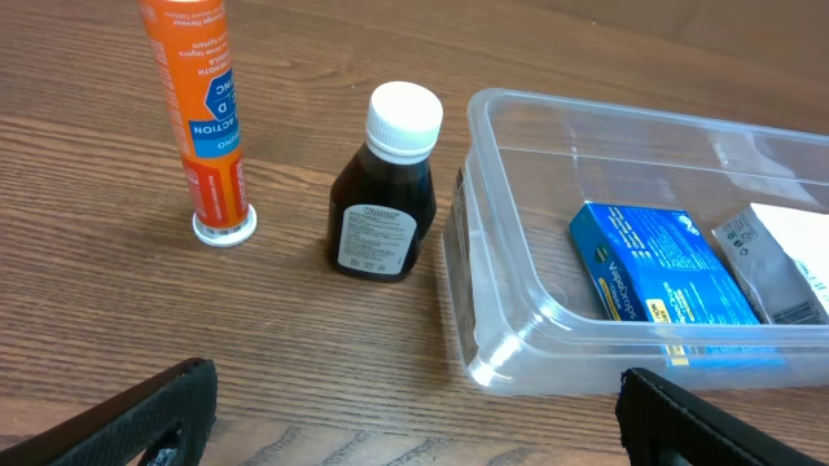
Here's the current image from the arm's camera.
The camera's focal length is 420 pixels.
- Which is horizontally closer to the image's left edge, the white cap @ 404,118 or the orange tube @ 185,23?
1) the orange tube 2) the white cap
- 1
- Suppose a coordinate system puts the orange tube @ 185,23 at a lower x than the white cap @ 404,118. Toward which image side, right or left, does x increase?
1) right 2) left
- 1
